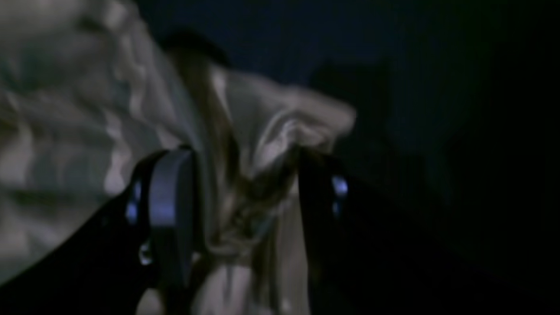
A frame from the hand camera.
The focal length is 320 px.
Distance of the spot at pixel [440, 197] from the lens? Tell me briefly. It's about 0.178 m away.
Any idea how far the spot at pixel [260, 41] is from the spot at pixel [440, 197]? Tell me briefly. roughly 0.123 m
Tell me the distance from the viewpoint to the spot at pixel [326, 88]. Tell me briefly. I'd say 0.171 m.
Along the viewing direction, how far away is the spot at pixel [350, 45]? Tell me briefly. Its depth is about 0.172 m.
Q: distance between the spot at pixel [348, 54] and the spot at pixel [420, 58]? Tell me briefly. Around 0.036 m.
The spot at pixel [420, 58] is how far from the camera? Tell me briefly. It's about 0.176 m away.
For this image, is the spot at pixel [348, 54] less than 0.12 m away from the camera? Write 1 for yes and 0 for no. 0
